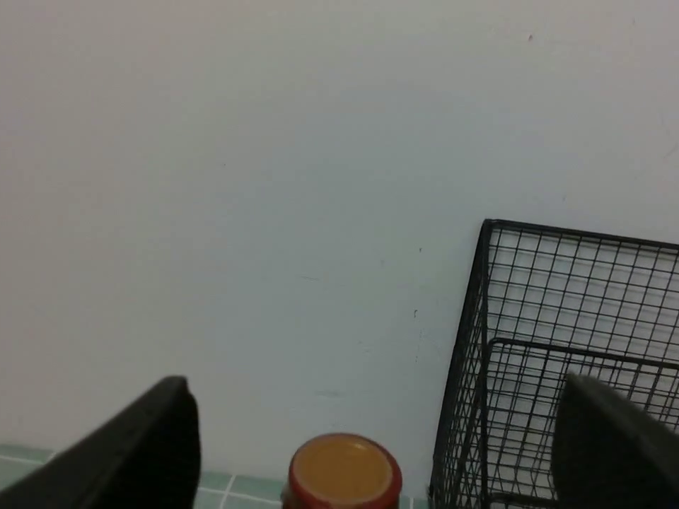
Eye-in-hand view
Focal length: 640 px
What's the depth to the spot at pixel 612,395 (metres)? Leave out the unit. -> 0.103
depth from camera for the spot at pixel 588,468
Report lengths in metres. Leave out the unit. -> 0.101
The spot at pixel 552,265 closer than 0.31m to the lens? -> No
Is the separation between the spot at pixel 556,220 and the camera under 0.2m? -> No
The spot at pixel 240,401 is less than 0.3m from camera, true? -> No
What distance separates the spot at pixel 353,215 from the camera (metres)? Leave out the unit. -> 0.426
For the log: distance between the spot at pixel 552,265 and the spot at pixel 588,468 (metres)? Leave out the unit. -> 0.344
